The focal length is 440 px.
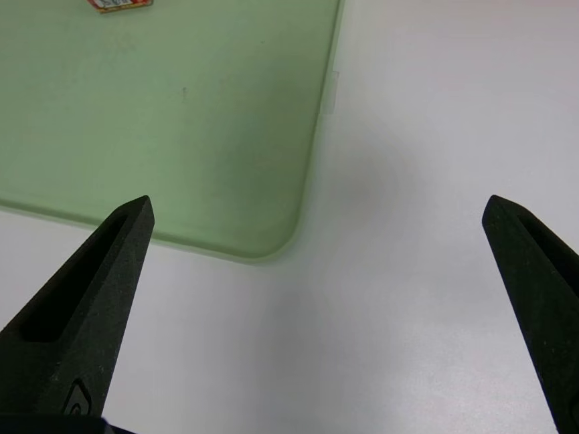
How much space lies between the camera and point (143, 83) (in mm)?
333

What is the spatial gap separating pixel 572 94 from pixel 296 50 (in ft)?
0.589

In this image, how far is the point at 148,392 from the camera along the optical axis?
1.025 ft

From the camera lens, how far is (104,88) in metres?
0.341

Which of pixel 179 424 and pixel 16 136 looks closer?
pixel 179 424

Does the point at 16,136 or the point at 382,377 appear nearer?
the point at 382,377

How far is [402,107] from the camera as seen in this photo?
293 millimetres

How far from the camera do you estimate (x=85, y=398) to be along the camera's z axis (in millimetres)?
77

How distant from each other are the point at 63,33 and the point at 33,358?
1.195 feet

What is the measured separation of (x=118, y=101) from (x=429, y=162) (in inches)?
9.33

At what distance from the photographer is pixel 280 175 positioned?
305 millimetres

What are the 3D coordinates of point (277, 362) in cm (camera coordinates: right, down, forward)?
(-0.8, 10.0, 29.5)

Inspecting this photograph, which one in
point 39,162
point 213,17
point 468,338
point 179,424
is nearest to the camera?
point 468,338

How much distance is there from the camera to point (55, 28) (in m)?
0.356

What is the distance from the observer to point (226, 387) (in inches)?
11.84

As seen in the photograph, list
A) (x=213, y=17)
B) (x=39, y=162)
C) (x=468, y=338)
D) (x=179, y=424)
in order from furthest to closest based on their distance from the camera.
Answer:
(x=39, y=162) > (x=213, y=17) > (x=179, y=424) > (x=468, y=338)

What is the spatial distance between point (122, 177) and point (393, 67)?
213mm

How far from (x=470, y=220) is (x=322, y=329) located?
11.8 cm

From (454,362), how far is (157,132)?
0.859 ft

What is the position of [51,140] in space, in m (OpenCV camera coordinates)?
(-0.193, -0.062, 0.347)

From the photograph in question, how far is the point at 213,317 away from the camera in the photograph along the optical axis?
0.307m

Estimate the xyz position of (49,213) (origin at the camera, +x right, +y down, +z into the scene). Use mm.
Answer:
(-192, -3, 342)

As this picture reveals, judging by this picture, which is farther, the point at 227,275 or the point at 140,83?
the point at 140,83
